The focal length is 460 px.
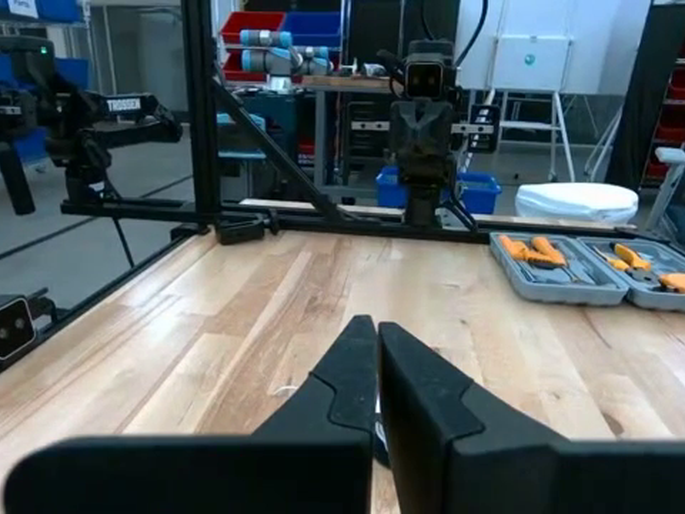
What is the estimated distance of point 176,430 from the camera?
12.88 inches

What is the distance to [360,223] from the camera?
2.474 ft

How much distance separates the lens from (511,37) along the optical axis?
4378mm

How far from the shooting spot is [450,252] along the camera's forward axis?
0.690 metres

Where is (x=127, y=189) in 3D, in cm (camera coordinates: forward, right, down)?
(393.4, -185.5, -58.4)

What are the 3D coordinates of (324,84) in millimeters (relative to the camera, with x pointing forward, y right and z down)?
(2403, -94, -895)

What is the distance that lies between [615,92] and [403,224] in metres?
4.686

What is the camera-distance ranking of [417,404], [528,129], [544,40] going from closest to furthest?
[417,404] → [544,40] → [528,129]

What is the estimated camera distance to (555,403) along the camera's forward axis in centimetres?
37.3

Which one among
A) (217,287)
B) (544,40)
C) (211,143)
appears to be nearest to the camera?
(217,287)

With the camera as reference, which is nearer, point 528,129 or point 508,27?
point 508,27

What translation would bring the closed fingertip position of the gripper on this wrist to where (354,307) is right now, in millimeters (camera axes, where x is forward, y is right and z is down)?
(407, 5, 38)

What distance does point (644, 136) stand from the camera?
12.929 ft

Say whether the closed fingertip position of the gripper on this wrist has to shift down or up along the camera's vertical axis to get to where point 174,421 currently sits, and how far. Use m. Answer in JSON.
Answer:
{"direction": "down", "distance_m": 0.102}

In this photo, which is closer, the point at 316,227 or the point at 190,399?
the point at 190,399

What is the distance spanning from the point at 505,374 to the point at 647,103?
4496 mm

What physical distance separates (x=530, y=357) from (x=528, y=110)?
4.971 m

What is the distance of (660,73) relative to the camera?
384.4cm

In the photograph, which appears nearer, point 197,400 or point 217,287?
point 197,400

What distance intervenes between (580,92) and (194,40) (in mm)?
4704

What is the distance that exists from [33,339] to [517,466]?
1.559 feet

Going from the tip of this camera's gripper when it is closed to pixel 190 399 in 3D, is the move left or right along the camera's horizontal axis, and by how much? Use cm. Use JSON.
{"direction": "left", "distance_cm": 12.8}

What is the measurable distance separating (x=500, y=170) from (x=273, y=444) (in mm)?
4966

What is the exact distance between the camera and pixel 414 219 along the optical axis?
2.448 feet

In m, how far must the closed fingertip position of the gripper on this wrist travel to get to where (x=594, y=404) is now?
0.342

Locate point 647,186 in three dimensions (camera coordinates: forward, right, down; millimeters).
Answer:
(4045, 2651, -614)

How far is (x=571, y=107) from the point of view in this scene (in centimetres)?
466.8
